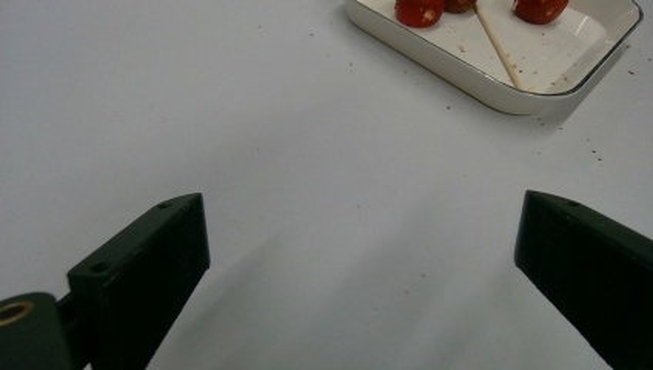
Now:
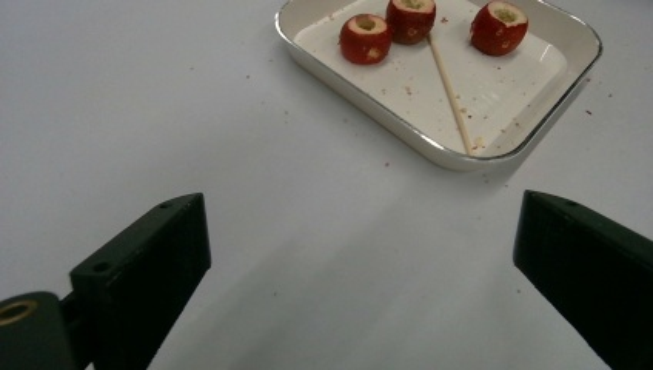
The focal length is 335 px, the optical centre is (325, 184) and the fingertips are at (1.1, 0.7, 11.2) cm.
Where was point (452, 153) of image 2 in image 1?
[511, 89]
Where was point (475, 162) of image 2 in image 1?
[532, 98]
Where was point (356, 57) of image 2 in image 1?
[411, 19]
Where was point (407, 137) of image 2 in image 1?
[467, 82]
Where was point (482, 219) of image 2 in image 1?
[542, 154]
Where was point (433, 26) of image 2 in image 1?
out of view
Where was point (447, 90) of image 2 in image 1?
[497, 50]
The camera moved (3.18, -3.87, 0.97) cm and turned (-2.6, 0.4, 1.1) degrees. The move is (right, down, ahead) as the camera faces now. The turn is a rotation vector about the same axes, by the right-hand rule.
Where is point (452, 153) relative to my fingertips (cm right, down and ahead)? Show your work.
Match in image 1: (511, 89)
Lens distortion: small
With the camera's turn undone = (511, 89) rotated by (2.6, -0.4, -1.1) degrees = (509, 69)
Parallax in y = 69 - 153 = -84 px
Pixels from centre = 69 - 184 = -115 px
Depth = (focal length * move down - pixels from centre * move ahead) / parallax = (335 * (-3.87) - (-115) * 0.97) / (-84) = (-1296.45 - (-111.55)) / (-84) = -1184.9 / (-84) = 14.1 cm
Right of the camera = (x - centre x) * depth / focal length = (452 - 325) * 14.1 / 335 = 5.3 cm
Down from the camera = (y - centre y) * depth / focal length = (153 - 184) * 14.1 / 335 = -1.3 cm
Offset = (right, down, depth) - fingertips = (5.3, -1.3, 14.1) - (1.1, 0.7, 11.2) = (4.2, -2.0, 2.9) cm
Between the fingers? no
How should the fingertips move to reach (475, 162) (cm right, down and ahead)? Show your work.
Match in image 1: (532, 98)
Lens distortion: small
With the camera's turn undone = (532, 98) rotated by (2.6, -0.4, -1.1) degrees = (530, 78)
Parallax in y = 78 - 162 = -84 px
Pixels from centre = 78 - 184 = -106 px
Depth = (focal length * move down - pixels from centre * move ahead) / parallax = (335 * (-3.87) - (-106) * 0.97) / (-84) = (-1296.45 - (-102.82)) / (-84) = -1193.63 / (-84) = 14.2 cm
Right of the camera = (x - centre x) * depth / focal length = (475 - 325) * 14.2 / 335 = 6.4 cm
Down from the camera = (y - centre y) * depth / focal length = (162 - 184) * 14.2 / 335 = -0.9 cm
Offset = (right, down, depth) - fingertips = (6.4, -0.9, 14.2) - (1.1, 0.7, 11.2) = (5.3, -1.6, 3.0) cm
Between the fingers? no
